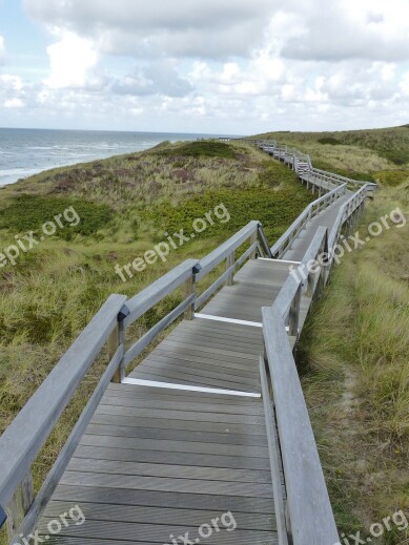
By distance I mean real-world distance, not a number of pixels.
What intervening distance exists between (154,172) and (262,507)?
27.6 metres

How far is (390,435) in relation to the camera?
410 cm

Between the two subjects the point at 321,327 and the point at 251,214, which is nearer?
the point at 321,327

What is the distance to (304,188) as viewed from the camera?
26660 millimetres

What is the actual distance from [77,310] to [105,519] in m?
4.75

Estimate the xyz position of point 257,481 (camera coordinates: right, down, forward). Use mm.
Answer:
(338, 1345, 3077)

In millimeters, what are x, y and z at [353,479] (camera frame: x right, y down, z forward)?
(1151, 1597, 3693)

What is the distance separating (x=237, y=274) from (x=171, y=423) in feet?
18.5

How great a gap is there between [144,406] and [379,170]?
37.3 meters

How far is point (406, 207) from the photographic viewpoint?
1920cm

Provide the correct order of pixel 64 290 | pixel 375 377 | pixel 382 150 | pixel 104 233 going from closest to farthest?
1. pixel 375 377
2. pixel 64 290
3. pixel 104 233
4. pixel 382 150

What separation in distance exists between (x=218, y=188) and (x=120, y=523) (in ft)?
75.6

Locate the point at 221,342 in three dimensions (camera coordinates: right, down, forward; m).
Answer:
(0.20, 0.83, 5.66)

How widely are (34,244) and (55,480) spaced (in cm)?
1212

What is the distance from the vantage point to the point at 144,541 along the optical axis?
2.56m

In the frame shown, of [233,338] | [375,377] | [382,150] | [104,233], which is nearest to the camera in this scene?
[375,377]

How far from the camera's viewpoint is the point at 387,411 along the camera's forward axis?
14.5ft

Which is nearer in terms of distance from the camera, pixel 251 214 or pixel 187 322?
pixel 187 322

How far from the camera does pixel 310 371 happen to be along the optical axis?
5362mm

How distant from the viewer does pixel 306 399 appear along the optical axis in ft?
15.5

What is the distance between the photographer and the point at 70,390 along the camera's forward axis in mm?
2515

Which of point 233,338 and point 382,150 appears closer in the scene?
point 233,338

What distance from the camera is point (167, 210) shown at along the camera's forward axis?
20776 mm
